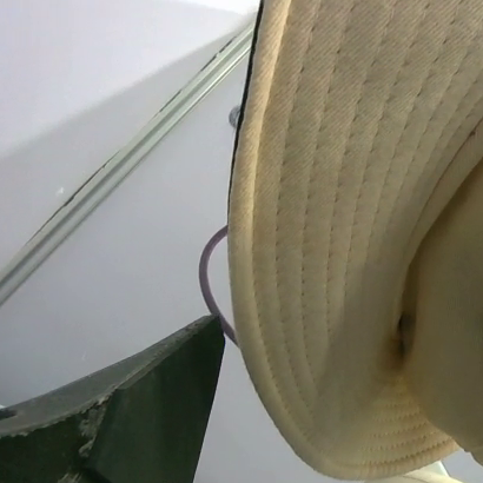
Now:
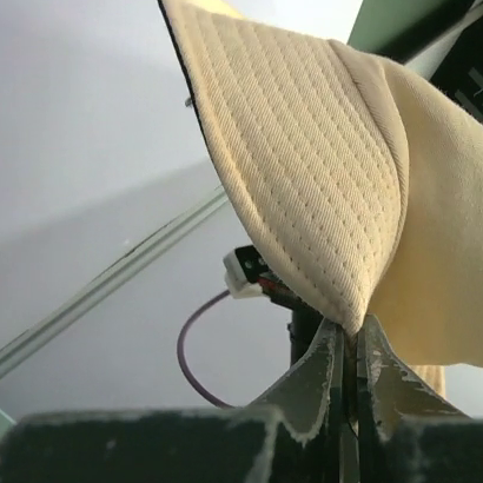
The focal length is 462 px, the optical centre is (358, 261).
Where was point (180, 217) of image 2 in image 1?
[121, 152]
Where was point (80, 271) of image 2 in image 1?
[16, 228]
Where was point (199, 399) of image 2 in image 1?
hidden
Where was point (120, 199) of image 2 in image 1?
[38, 144]
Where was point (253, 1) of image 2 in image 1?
out of view
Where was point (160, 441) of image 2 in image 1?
on the gripper
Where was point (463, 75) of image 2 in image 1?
out of view
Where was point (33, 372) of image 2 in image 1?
out of view
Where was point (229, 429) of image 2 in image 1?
on the gripper
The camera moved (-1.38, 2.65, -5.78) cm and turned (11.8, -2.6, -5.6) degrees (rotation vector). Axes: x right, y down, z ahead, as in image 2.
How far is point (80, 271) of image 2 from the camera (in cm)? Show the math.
In image 1: (16, 228)
Lens distortion: too large to triangulate
Depth ≈ 72.1 cm
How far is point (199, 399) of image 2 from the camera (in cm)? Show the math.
In image 1: hidden, so can't triangulate
Depth ≈ 82.5 cm
